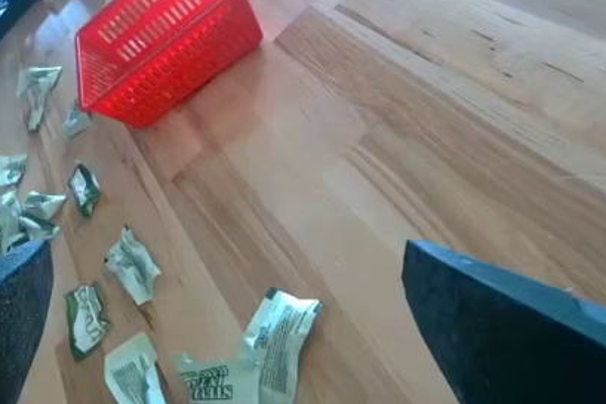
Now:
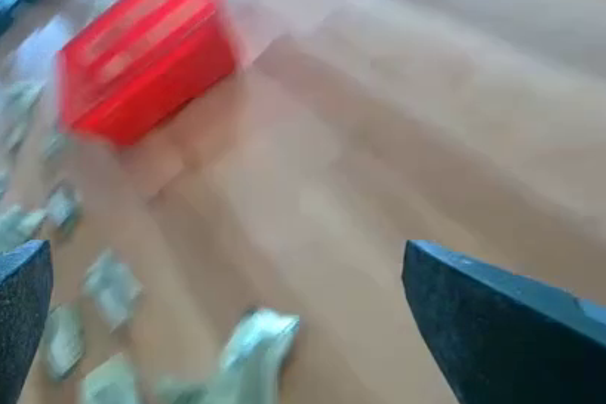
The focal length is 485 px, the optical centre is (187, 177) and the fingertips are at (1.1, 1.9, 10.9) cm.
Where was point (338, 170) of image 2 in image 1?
[363, 149]
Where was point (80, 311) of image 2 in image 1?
[102, 291]
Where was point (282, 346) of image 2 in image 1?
[304, 328]
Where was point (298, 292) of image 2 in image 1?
[321, 272]
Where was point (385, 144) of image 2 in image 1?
[412, 122]
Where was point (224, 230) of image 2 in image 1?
[244, 211]
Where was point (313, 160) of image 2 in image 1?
[336, 139]
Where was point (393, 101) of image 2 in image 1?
[419, 78]
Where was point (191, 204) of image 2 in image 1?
[209, 186]
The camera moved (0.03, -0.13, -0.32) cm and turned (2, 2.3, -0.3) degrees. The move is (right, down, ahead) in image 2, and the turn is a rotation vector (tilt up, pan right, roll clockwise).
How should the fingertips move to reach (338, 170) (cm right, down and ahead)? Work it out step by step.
Same point in image 1: (363, 149)
Lens distortion: small
Corrected for the turn = (363, 149) rotated by (-2, -2.3, 0.3) degrees = (341, 167)
Disparity in x = 341 - 338 = 3 px, too small to triangulate
Depth by eye ≈ 27.7 cm
Right of the camera = (x - centre x) · depth / focal length = (338 - 187) · 27.7 / 485 = 8.6 cm
Down from the camera = (y - centre y) · depth / focal length = (170 - 177) · 27.7 / 485 = -0.4 cm
From the fingertips = (right, down, depth) - fingertips = (8.6, -0.4, 27.7) - (1.1, 1.9, 10.9) = (7.5, -2.3, 16.8) cm
Between the fingers? no
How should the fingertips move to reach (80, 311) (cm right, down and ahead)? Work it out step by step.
Same point in image 1: (102, 291)
Lens distortion: small
Corrected for the turn = (102, 291) rotated by (-2, -2.3, 0.3) degrees = (80, 310)
Disparity in y = 310 - 311 = -1 px, too small to triangulate
Depth by eye ≈ 34.2 cm
Right of the camera = (x - centre x) · depth / focal length = (80 - 187) · 34.2 / 485 = -7.5 cm
Down from the camera = (y - centre y) · depth / focal length = (311 - 177) · 34.2 / 485 = 9.4 cm
From the fingertips = (right, down, depth) - fingertips = (-7.5, 9.4, 34.2) - (1.1, 1.9, 10.9) = (-8.6, 7.5, 23.3) cm
Between the fingers? no
